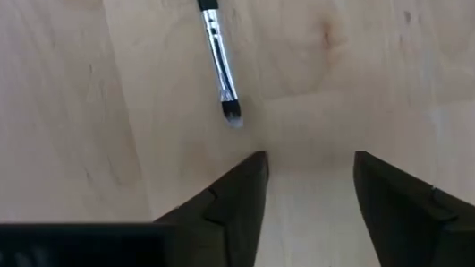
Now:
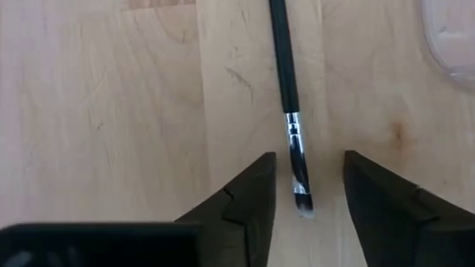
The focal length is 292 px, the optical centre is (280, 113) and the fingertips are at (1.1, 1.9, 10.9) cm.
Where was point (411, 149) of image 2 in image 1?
[340, 49]
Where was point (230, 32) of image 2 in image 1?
out of view
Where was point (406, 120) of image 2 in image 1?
[334, 19]
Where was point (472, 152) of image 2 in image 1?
[398, 50]
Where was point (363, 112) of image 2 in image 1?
[290, 12]
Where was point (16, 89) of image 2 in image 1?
out of view
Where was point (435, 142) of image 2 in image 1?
[363, 42]
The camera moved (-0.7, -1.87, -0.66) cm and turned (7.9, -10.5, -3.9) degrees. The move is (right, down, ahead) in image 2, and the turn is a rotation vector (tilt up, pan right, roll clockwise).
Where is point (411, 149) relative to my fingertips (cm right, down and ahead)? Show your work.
Match in image 1: (340, 49)
Lens distortion: small
With the camera's turn undone = (340, 49) rotated by (-7.9, 10.5, 3.9) degrees = (400, 94)
Parallax in y = 94 - 149 = -55 px
Pixels from centre = 94 - 113 = -19 px
Depth = (focal length * move down - pixels from centre * move ahead) / parallax = (292 * (-1.87) - (-19) * (-0.66)) / (-55) = (-546.04 - 12.54) / (-55) = -558.58 / (-55) = 10.2 cm
Right of the camera = (x - centre x) * depth / focal length = (411 - 280) * 10.2 / 292 = 4.6 cm
Down from the camera = (y - centre y) * depth / focal length = (149 - 113) * 10.2 / 292 = 1.3 cm
Offset = (right, down, depth) - fingertips = (4.6, 1.3, 10.2) - (1.1, 1.9, 10.9) = (3.5, -0.6, -0.7) cm
Between the fingers? maybe
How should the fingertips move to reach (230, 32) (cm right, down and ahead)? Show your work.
Match in image 1: out of view, so can't triangulate
Estimated depth ≈ 10.7 cm
Right of the camera = (x - centre x) * depth / focal length = (230 - 280) * 10.7 / 292 = -1.8 cm
Down from the camera = (y - centre y) * depth / focal length = (32 - 113) * 10.7 / 292 = -3.0 cm
Offset = (right, down, depth) - fingertips = (-1.8, -3.0, 10.7) - (1.1, 1.9, 10.9) = (-2.9, -4.9, -0.2) cm
Between the fingers? no
